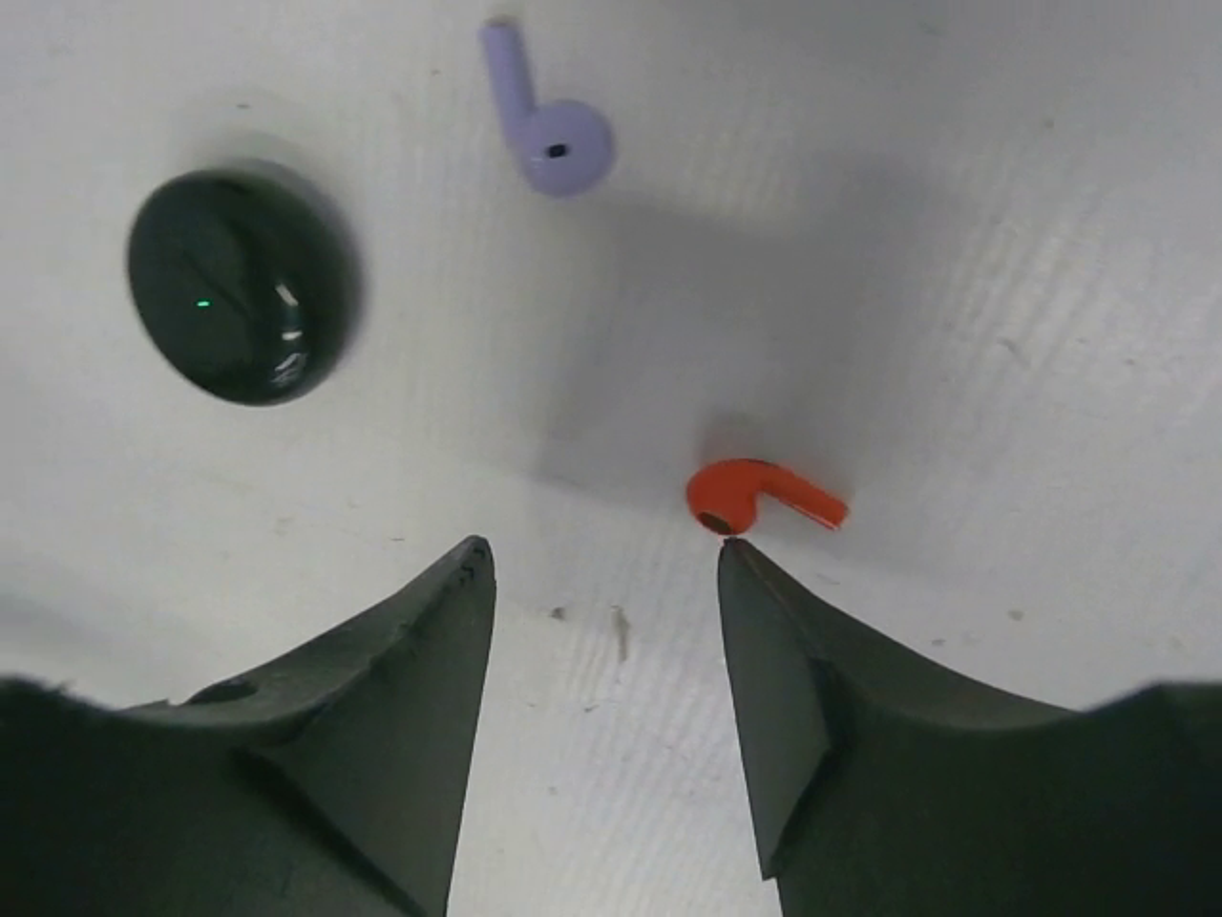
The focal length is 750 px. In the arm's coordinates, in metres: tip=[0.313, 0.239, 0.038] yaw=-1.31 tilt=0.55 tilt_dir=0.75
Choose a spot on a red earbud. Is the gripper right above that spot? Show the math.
Red earbud: at (722, 491)
Going straight down, the gripper lands at: (630, 512)
Error right in the picture ~ 0.020 m
Error up in the picture ~ 0.008 m
Picture right, in the arm's axes = (cos(yaw), sin(yaw)) = (cos(-1.31), sin(-1.31)) = (0.258, -0.966)
Picture up, in the arm's axes = (-sin(yaw), cos(yaw)) = (0.966, 0.258)
Move = error right * picture right + error up * picture up = 0.020 * (0.258, -0.966) + 0.008 * (0.966, 0.258) = (0.013, -0.017) m
New position = tip + move = (0.313, 0.239) + (0.013, -0.017) = (0.326, 0.222) m
Distance to move = sqrt(0.013**2 + (-0.017)**2) = 0.021 m
Lined up (within 0.02 m)? 0.021 >= 0.02, so no
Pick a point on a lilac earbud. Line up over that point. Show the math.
Lilac earbud: at (562, 142)
Going straight down, the gripper lands at: (630, 512)
Error right in the picture ~ -0.011 m
Error up in the picture ~ 0.075 m
Picture right, in the arm's axes = (cos(yaw), sin(yaw)) = (cos(-1.31), sin(-1.31)) = (0.258, -0.966)
Picture up, in the arm's axes = (-sin(yaw), cos(yaw)) = (0.966, 0.258)
Move = error right * picture right + error up * picture up = -0.011 * (0.258, -0.966) + 0.075 * (0.966, 0.258) = (0.070, 0.030) m
New position = tip + move = (0.313, 0.239) + (0.070, 0.030) = (0.383, 0.269) m
Distance to move = sqrt(0.070**2 + 0.030**2) = 0.076 m
Lined up to begin with (within 0.02 m)? 0.076 >= 0.02, so no
